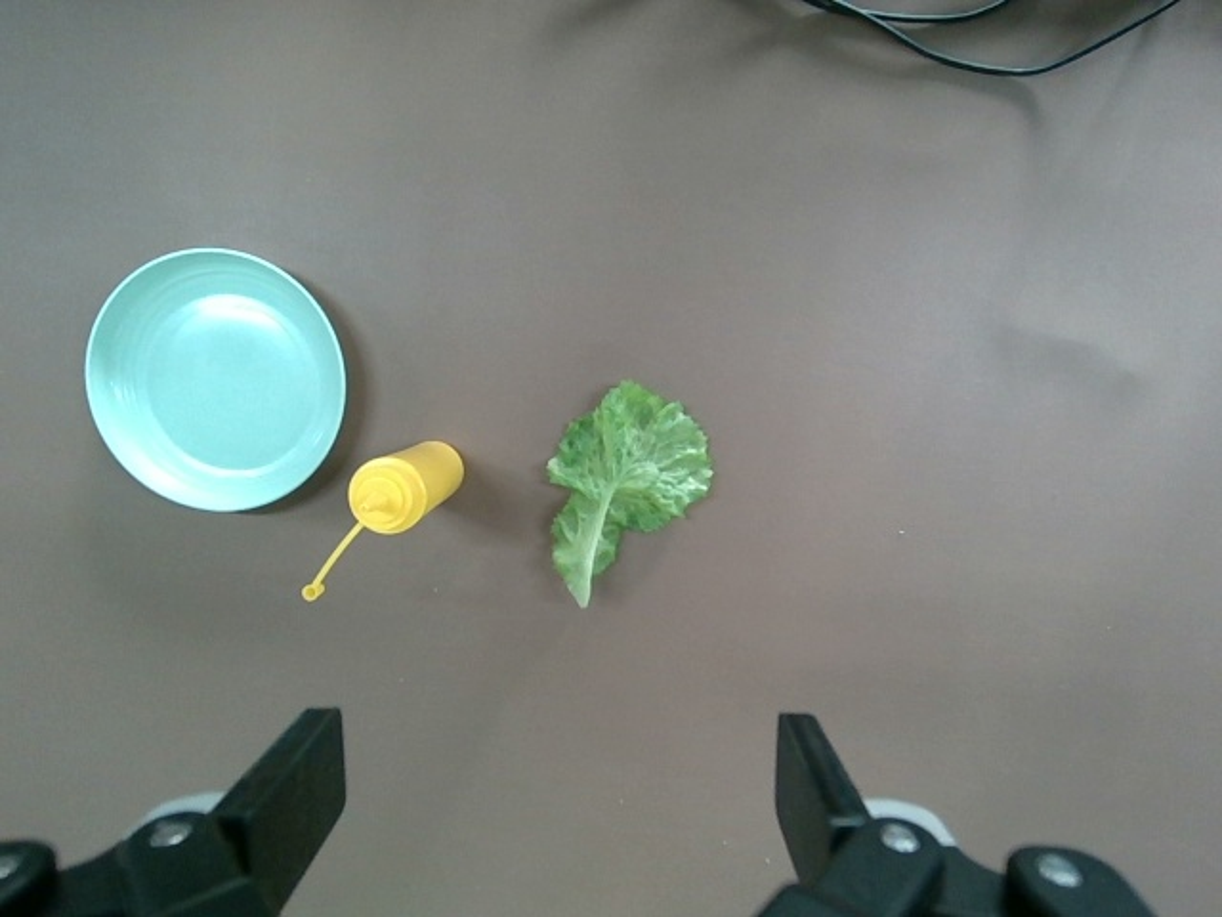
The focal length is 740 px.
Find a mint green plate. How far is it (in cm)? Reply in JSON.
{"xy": [214, 362], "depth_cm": 57.6}
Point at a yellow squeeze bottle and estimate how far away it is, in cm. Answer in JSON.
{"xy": [396, 488], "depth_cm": 44.2}
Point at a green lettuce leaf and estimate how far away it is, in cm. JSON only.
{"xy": [634, 467], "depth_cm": 57.2}
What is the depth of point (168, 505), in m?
0.595
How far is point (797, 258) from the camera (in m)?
0.573
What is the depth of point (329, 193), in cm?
56.8
